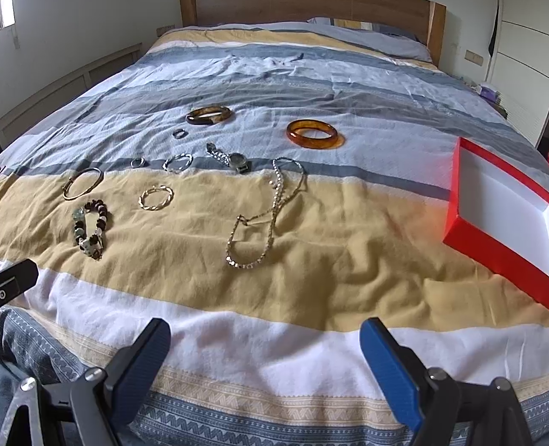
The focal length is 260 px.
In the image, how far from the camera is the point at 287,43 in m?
1.104

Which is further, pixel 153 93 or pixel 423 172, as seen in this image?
pixel 153 93

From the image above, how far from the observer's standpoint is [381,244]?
0.212 metres

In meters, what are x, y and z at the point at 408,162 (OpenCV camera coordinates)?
(0.183, -0.086, 0.317)

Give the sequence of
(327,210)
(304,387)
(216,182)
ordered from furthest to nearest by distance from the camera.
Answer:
(216,182), (327,210), (304,387)

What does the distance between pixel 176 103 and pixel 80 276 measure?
412 millimetres

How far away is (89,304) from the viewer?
0.167 metres

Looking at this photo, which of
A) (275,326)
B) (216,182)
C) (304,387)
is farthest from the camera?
(216,182)

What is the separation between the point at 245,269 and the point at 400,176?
224mm

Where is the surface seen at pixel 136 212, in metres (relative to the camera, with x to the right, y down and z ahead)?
(-0.140, -0.013, 0.241)

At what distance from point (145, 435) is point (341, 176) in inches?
11.77

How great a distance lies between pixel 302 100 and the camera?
45.9 cm

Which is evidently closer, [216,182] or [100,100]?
[216,182]

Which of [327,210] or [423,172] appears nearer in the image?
[327,210]

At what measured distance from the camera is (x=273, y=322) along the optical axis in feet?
0.559

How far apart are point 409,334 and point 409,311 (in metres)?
0.027

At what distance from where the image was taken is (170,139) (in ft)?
1.171

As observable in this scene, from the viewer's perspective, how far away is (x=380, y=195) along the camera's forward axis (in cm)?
26.5

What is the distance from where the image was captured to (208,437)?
0.110 meters

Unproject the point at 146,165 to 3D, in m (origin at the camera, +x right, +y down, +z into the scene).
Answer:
(-0.170, -0.080, 0.315)

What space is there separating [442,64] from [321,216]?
2030mm

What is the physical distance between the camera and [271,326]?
168mm

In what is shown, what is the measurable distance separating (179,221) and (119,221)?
0.225 feet
